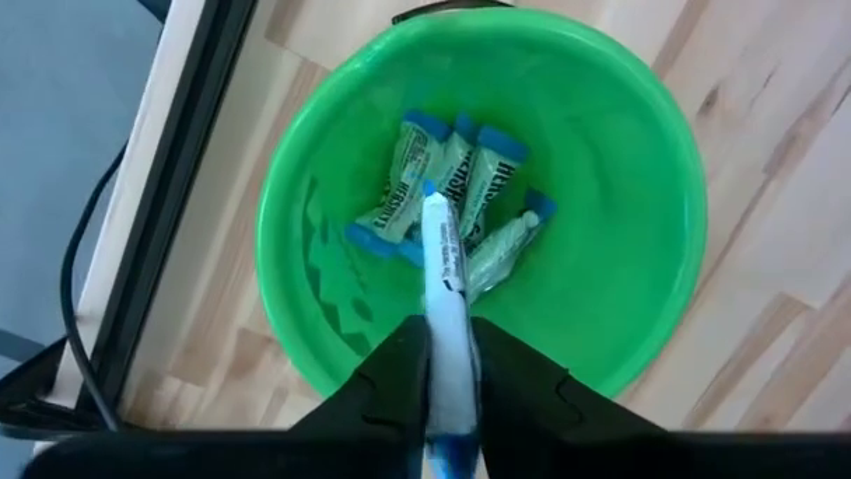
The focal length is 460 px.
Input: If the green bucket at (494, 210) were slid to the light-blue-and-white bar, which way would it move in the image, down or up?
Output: Down
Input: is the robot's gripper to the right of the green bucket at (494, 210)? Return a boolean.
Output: False
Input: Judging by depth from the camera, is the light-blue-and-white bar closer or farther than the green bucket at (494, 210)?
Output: Closer
